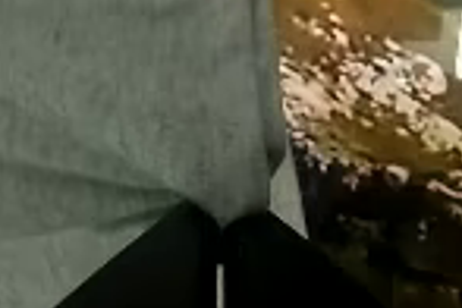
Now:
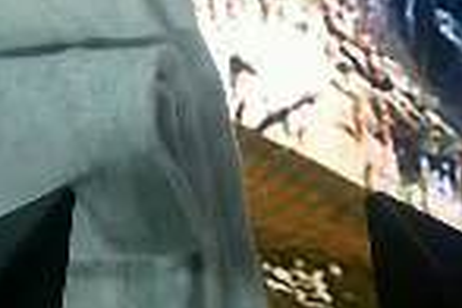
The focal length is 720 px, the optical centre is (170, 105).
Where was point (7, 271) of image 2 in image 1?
on the gripper
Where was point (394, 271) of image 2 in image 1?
on the gripper
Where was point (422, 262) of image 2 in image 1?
on the gripper
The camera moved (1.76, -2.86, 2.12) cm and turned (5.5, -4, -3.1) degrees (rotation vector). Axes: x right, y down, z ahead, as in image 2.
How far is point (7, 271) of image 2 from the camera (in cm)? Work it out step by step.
Match in image 1: it moves with the camera, so can't triangulate
Depth by eye ≈ 12.5 cm
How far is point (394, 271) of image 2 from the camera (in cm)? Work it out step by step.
Match in image 1: it moves with the camera, so can't triangulate
Depth by eye ≈ 14.7 cm
